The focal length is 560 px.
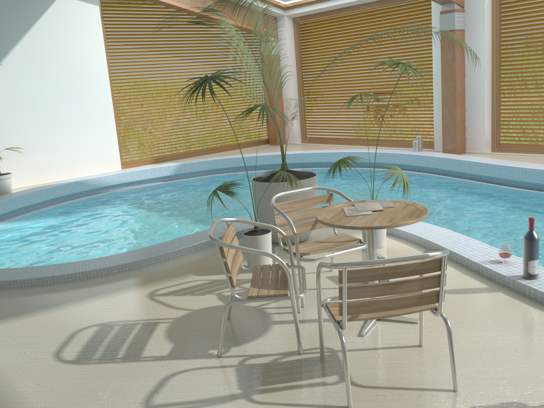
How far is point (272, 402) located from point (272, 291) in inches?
26.8

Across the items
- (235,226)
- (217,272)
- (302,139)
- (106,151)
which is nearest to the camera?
(217,272)

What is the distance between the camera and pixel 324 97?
13.3m

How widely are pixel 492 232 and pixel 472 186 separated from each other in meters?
2.54

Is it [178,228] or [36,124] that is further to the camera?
[36,124]

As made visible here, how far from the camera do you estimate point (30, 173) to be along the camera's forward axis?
34.1ft

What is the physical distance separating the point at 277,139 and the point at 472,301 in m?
10.3

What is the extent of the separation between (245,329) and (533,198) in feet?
17.9

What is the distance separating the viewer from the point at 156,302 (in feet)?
13.9

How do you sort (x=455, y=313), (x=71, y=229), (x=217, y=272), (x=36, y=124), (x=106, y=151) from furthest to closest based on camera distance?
(x=106, y=151), (x=36, y=124), (x=71, y=229), (x=217, y=272), (x=455, y=313)

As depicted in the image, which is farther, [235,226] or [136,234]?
[136,234]

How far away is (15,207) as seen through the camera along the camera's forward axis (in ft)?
29.6

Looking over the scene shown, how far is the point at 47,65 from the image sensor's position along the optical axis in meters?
10.4

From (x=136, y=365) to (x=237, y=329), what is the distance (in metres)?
0.69

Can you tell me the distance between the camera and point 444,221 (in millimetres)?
6730

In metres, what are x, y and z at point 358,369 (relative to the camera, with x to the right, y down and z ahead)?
(0.47, 0.90, 3.04)

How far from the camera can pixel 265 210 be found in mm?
5315

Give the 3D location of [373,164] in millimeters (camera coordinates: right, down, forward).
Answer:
(1999, -783, 10916)

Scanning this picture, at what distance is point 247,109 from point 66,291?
2131 millimetres

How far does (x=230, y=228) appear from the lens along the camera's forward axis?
3608mm

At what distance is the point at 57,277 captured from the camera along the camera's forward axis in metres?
4.84

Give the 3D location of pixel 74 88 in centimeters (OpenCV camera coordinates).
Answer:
(-381, -223, 1073)
